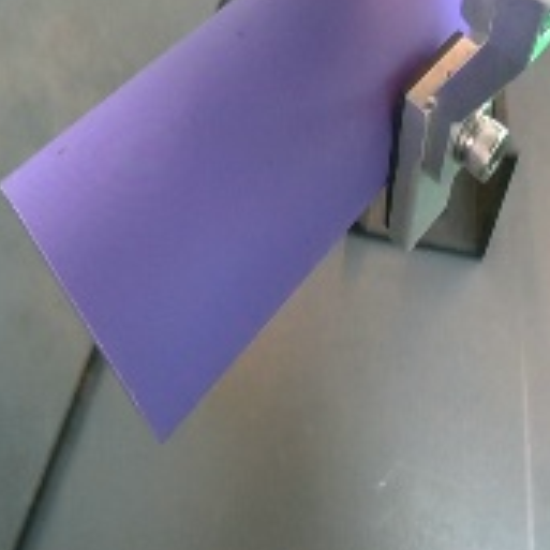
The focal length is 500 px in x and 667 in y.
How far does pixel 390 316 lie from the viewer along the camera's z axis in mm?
302

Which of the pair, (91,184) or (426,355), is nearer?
(91,184)

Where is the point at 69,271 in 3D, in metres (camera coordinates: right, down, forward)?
(-0.034, -0.001, 0.085)

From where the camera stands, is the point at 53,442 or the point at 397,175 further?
the point at 53,442

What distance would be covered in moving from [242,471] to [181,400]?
0.599 ft

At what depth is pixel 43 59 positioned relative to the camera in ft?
1.032

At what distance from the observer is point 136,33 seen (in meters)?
0.364

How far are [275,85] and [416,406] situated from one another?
0.211 meters

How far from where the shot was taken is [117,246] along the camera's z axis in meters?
0.088

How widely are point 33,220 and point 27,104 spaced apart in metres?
0.249

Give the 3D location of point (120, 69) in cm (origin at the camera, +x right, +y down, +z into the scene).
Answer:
(-10.6, -10.7, 34.9)

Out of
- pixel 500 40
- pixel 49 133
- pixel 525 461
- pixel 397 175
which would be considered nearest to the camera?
pixel 500 40

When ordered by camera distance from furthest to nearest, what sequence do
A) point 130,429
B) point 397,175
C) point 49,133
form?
point 49,133
point 130,429
point 397,175

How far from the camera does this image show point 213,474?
0.273 metres

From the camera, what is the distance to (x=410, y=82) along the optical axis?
11.4cm

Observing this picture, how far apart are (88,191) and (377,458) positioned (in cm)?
21.7

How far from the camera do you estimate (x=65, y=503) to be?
0.893 feet

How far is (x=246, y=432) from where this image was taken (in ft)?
0.920

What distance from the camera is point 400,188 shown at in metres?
0.120

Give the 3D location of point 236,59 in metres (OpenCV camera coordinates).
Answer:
(-0.008, -0.033, 0.101)

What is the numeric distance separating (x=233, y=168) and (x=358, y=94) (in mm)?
32

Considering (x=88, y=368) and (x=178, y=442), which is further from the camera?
(x=88, y=368)
